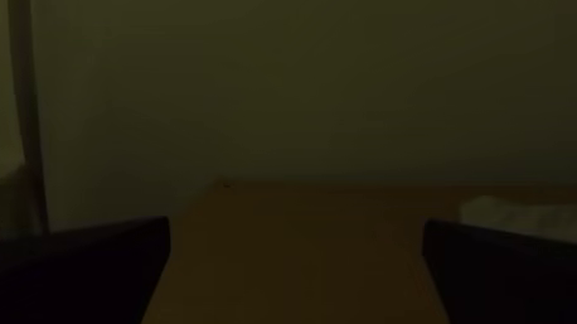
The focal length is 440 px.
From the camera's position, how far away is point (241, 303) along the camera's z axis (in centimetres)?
32.8

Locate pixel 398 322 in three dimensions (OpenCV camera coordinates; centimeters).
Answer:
(7.8, 11.6, 29.2)

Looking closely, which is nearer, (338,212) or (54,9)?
(338,212)

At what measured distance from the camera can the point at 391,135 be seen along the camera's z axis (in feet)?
1.88

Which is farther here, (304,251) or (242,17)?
(242,17)

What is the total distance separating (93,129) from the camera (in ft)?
2.18

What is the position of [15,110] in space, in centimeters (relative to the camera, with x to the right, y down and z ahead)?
(-50.6, -8.3, 69.0)

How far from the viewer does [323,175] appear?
0.61m

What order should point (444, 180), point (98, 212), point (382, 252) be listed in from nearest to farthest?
point (382, 252) → point (444, 180) → point (98, 212)

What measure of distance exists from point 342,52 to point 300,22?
0.222 ft

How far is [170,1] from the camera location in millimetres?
575

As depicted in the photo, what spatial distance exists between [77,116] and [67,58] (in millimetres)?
98

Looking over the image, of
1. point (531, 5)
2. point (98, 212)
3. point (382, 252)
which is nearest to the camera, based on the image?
point (382, 252)

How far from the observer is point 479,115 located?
0.54 metres

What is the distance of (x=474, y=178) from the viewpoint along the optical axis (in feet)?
1.85

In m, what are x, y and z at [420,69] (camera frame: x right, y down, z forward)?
(0.171, -0.117, 0.538)

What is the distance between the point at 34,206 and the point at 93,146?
0.23m

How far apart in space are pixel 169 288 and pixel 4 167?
1.956 ft

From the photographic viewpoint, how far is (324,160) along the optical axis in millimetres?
601

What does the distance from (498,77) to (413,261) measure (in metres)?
0.30

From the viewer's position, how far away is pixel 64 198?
0.72 m

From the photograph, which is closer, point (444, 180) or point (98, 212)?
point (444, 180)

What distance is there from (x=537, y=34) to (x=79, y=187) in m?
0.76
